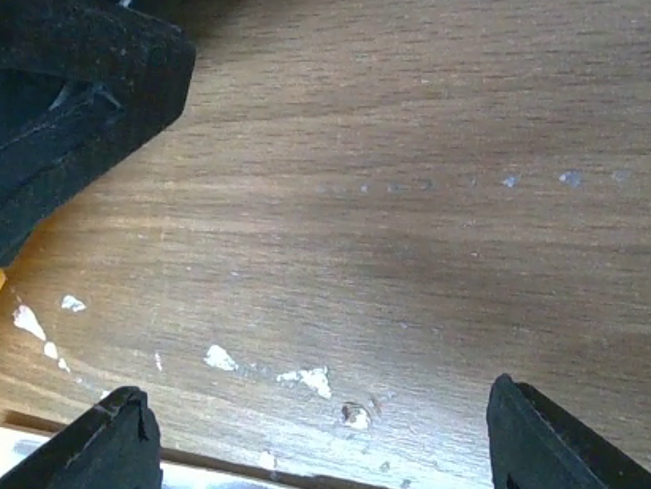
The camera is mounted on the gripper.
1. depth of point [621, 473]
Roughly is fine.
Approx. 3 in.
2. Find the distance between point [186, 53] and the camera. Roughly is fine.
Approx. 4 in.
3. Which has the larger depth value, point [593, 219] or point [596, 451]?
Point [593, 219].
